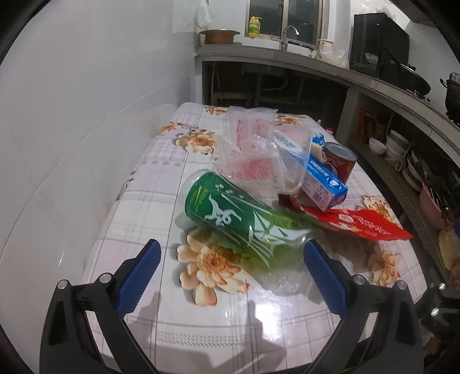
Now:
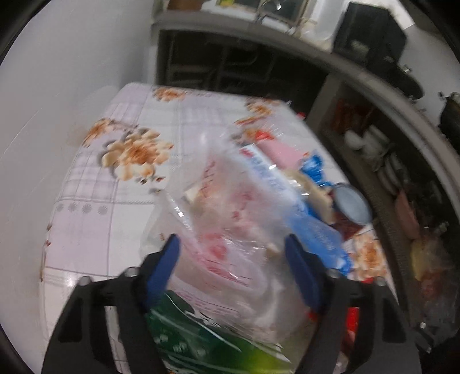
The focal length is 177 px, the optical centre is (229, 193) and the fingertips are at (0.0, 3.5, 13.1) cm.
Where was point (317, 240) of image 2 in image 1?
[316, 169]
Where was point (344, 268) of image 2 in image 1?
[338, 185]
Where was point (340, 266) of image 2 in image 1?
[333, 184]
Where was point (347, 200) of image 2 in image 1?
[335, 149]
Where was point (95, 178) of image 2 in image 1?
[171, 150]
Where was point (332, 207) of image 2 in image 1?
[323, 151]
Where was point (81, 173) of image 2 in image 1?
[160, 147]
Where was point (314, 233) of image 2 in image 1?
[314, 166]
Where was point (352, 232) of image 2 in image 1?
[342, 168]
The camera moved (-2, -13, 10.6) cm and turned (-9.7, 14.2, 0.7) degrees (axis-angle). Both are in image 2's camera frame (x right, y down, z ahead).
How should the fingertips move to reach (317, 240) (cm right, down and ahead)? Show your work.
Match in image 1: (316, 169)
Lens distortion: too large to triangulate
Estimated depth ~ 14.4 cm
Right of the camera ~ 8.1 cm
Down from the camera ~ 4.3 cm
From the fingertips = (right, down, depth) - fingertips = (8.1, 4.3, 14.4) - (0.0, 3.5, 13.1) = (8.1, 0.8, 1.3) cm
Is that point where the fingertips would close? no
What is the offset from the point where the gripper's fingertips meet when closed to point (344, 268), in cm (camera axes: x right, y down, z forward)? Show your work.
Match in image 1: (338, 185)
Lens distortion: too large to triangulate
Estimated depth ~ 14.0 cm
Right of the camera ~ 11.7 cm
Down from the camera ~ 7.7 cm
From the fingertips = (right, down, depth) - fingertips = (11.7, 7.7, 14.0) - (0.0, 3.5, 13.1) = (11.7, 4.2, 0.9) cm
Is that point where the fingertips would close? no
